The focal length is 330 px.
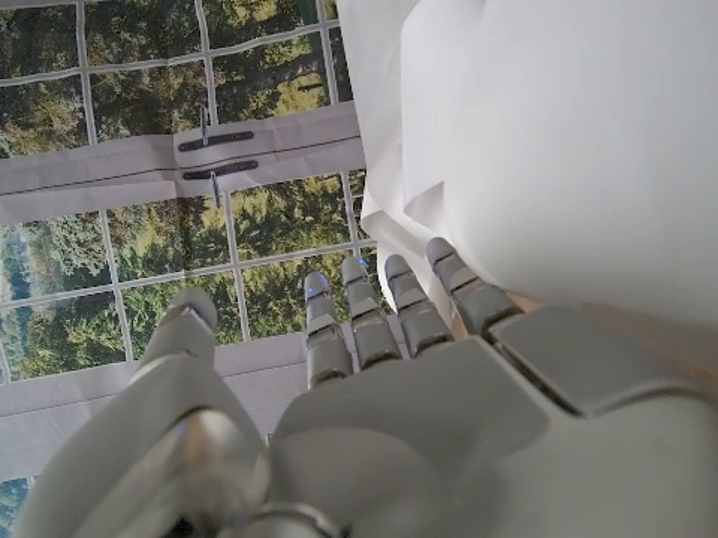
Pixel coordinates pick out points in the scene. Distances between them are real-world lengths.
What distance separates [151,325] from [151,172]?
229 mm

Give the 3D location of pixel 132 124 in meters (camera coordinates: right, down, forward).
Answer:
(-0.372, -0.217, 0.525)

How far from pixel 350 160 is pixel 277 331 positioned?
0.938 ft

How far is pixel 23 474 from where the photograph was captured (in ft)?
1.669

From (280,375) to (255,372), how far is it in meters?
0.042

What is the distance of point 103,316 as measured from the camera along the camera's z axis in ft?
1.689

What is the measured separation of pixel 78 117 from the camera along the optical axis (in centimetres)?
51.7

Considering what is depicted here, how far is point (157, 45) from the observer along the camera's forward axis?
1.785 feet

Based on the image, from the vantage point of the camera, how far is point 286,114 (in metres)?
0.548

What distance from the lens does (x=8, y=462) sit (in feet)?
1.657

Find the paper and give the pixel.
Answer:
(614, 150)

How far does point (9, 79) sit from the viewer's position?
51.0 cm

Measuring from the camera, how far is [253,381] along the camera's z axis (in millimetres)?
538

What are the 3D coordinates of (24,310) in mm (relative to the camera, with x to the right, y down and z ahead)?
(-540, 61, 499)

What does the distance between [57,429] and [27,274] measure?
24.0 centimetres
